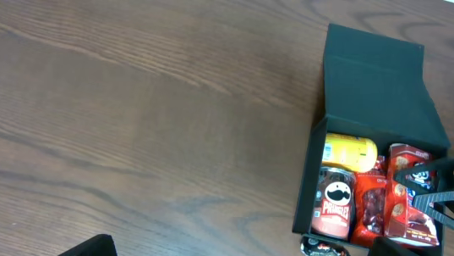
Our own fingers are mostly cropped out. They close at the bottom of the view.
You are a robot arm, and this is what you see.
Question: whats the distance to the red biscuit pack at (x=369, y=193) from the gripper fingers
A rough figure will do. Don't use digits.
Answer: sixteen inches

